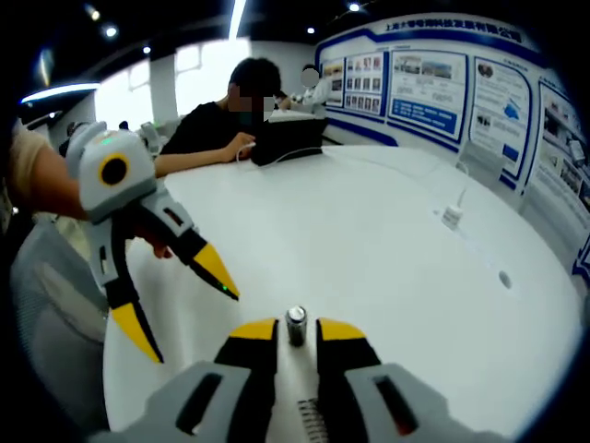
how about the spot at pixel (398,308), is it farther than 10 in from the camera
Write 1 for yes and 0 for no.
0

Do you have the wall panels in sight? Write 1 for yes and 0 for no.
1

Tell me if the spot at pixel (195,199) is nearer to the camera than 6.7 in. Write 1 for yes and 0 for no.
0

